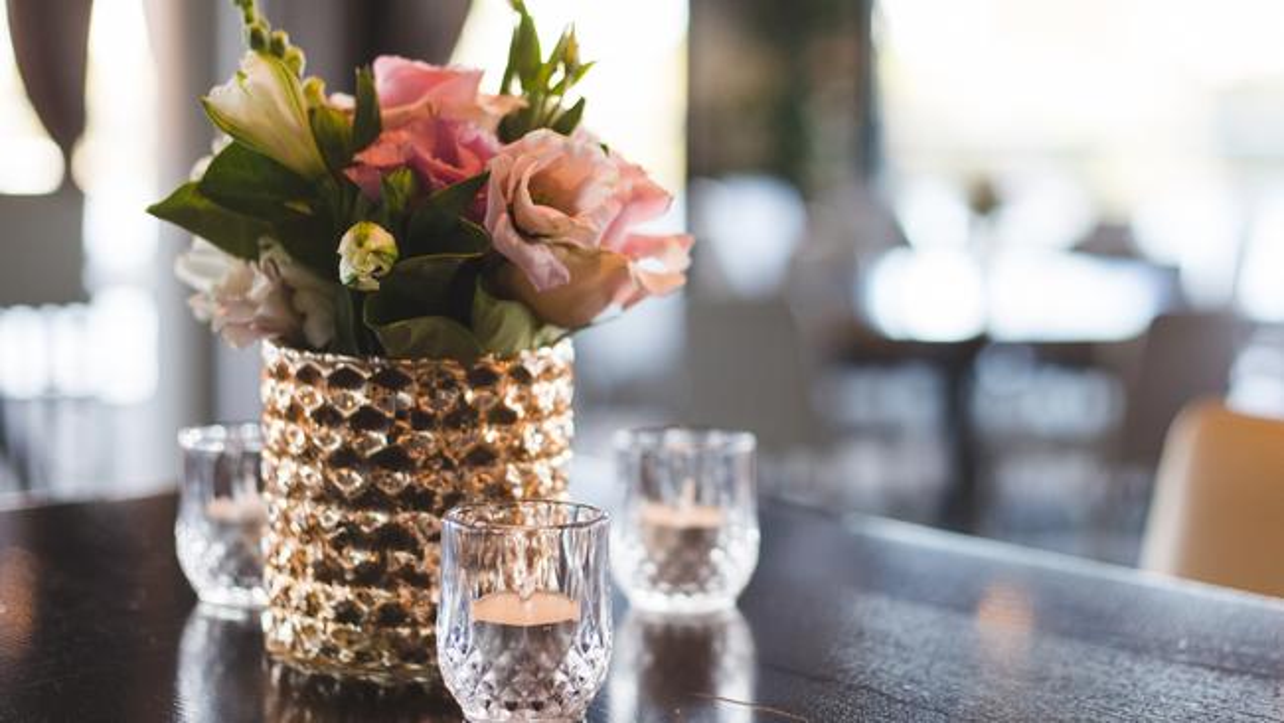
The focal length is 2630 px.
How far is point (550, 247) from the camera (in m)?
0.97
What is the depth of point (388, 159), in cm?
97.7
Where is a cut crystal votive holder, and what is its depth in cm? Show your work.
Position in the image: (686, 518)
Opposite edges: (680, 613), (690, 429)
Size in pixels = √((690 - 680)² + (613 - 429)²) = 184 px
Physical size ≈ 8.0 cm
Depth = focal length × physical size / size in pixels = 2630 × 8.0 / 184 = 114.3 cm
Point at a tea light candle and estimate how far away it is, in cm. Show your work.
Position in the image: (524, 609)
Opposite edges: (473, 609), (577, 609)
Size in pixels = 577 - 473 = 104 px
Physical size ≈ 3.7 cm
Depth = focal length × physical size / size in pixels = 2630 × 3.7 / 104 = 93.6 cm
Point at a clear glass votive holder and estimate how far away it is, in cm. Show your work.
Position in the image: (222, 514)
Opposite edges: (218, 425), (226, 605)
Size in pixels = √((226 - 218)² + (605 - 425)²) = 180 px
Physical size ≈ 7.7 cm
Depth = focal length × physical size / size in pixels = 2630 × 7.7 / 180 = 112.5 cm
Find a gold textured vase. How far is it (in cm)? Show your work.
Position in the image: (392, 492)
Opposite edges: (273, 654), (561, 342)
Size in pixels = √((561 - 273)² + (654 - 342)²) = 425 px
Physical size ≈ 16.2 cm
Depth = focal length × physical size / size in pixels = 2630 × 16.2 / 425 = 100.2 cm
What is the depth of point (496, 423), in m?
1.01
